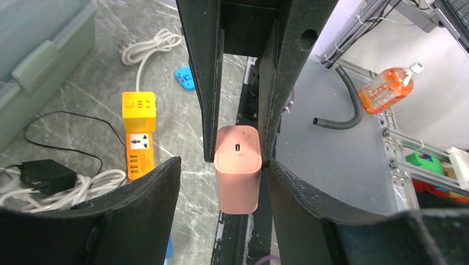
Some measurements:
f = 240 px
What's the span of the pink plug adapter @ 238,159 along its longest direction? Report lengths in m. A rough figure will do. Just the number.
0.06
Which lies at the greater depth: the black adapter @ 47,176 or the pink plug adapter @ 238,159?
black adapter
Before I pick it up, is the pink plug adapter @ 238,159 wider than 0.012 m? True or false?
True
